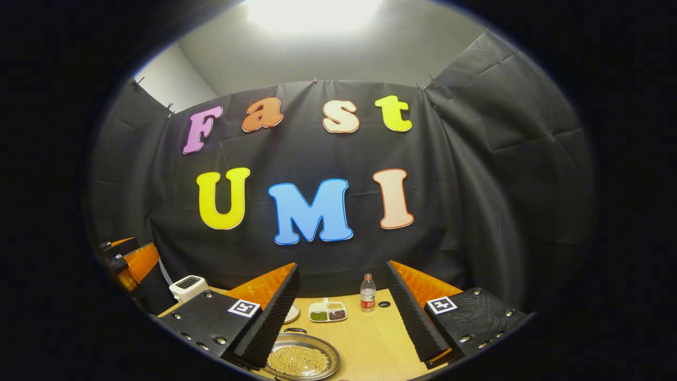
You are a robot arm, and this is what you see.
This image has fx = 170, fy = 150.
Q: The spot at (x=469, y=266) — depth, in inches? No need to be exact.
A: About 21 inches.
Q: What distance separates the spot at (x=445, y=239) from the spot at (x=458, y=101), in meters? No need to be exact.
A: About 0.80 meters.
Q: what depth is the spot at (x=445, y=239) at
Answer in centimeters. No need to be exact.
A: About 69 centimeters.
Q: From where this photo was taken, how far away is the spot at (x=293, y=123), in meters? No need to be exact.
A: About 0.71 meters.
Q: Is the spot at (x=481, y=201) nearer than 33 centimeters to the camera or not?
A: No.
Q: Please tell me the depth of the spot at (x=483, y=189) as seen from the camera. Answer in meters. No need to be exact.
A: About 0.51 meters.
